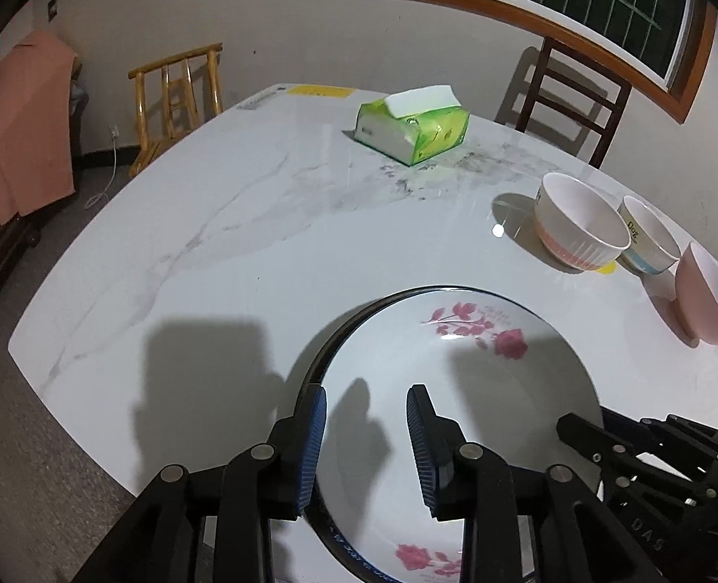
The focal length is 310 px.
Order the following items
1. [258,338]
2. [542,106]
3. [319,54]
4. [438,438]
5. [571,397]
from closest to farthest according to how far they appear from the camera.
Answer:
[438,438]
[571,397]
[258,338]
[542,106]
[319,54]

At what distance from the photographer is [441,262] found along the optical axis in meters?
0.257

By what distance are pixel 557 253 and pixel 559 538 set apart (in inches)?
10.97

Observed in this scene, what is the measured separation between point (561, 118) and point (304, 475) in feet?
4.259

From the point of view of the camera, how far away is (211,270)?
239 millimetres

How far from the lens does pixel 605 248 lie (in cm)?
21.2

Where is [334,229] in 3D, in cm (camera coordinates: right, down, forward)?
(-2.2, -5.6, 27.3)

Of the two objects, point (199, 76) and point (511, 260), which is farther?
point (199, 76)

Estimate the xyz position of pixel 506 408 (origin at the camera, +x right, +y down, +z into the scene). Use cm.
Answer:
(9.4, 7.3, 16.9)

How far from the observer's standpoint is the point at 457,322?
0.188 m

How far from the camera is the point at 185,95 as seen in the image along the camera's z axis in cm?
92.0

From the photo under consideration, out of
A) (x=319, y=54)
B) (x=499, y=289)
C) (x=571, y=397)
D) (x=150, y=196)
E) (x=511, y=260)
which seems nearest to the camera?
(x=571, y=397)

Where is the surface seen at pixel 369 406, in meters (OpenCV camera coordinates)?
(0.006, 0.063, 0.161)

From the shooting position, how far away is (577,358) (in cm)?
15.8

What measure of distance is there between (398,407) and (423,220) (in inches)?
7.36

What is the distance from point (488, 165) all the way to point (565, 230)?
0.192m

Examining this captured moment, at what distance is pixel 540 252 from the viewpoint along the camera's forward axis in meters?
0.279

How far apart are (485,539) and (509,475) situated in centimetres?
2.3

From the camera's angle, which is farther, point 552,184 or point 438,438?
point 552,184

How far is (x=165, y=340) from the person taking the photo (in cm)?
19.7

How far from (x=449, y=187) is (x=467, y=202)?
3.0cm

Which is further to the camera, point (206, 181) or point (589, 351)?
point (206, 181)

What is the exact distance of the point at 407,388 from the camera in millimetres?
173
